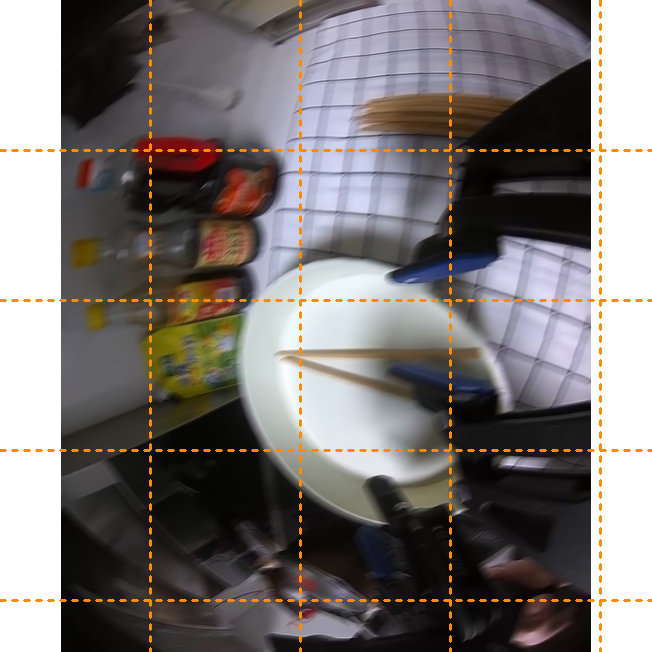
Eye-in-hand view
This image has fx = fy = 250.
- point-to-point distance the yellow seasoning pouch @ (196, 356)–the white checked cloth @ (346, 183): 327 mm
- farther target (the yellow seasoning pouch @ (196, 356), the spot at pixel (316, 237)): The yellow seasoning pouch @ (196, 356)
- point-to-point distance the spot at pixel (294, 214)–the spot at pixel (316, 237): 38 mm
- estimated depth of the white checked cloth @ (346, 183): 241 mm
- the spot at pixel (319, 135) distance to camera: 232 mm
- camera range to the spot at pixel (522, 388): 185 mm
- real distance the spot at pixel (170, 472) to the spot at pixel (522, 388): 472 mm
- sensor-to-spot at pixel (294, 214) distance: 268 mm
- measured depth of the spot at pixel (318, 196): 259 mm
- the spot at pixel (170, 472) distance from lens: 270 mm
